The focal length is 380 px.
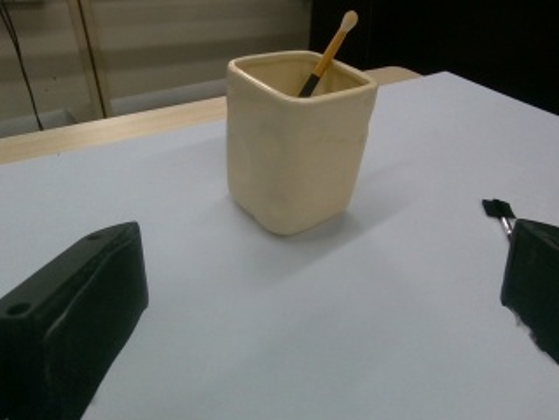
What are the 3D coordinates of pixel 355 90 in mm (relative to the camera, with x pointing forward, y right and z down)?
(234, 47, -74)

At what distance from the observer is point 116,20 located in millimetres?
1269

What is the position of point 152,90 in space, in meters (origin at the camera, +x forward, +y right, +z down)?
(1.476, -0.491, -0.464)

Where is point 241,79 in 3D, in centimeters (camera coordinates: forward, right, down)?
(23.7, -2.3, -8.1)

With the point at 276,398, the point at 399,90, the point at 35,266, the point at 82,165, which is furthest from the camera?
the point at 399,90

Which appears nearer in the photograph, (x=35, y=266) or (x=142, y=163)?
(x=35, y=266)

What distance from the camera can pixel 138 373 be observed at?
0.197 meters

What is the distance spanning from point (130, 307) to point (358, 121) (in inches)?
8.10

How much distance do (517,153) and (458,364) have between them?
315 millimetres

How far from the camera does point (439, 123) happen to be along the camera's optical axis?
1.551 feet

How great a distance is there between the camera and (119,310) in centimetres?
7.5

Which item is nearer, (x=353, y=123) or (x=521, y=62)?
(x=353, y=123)

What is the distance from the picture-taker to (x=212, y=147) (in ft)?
1.241

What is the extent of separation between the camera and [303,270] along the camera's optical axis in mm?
262

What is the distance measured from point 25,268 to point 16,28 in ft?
3.908

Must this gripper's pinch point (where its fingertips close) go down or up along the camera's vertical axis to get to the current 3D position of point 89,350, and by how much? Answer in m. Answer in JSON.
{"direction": "down", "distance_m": 0.017}

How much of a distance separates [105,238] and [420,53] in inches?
53.98

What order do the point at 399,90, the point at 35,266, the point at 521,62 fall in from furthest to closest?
the point at 521,62 > the point at 399,90 > the point at 35,266

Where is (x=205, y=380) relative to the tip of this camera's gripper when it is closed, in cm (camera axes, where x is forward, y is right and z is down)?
(8.4, -5.0, 8.1)

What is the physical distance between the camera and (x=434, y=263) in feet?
0.909

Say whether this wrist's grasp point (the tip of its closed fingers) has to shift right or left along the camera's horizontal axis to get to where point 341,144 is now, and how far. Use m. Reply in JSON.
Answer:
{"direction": "right", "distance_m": 0.029}

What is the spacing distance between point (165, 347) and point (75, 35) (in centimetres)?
132.0

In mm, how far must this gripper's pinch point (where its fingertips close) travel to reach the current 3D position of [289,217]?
152

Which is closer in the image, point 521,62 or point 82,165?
point 82,165

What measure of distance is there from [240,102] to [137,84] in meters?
1.347

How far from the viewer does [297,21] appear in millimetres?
1728

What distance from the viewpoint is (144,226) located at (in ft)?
0.930
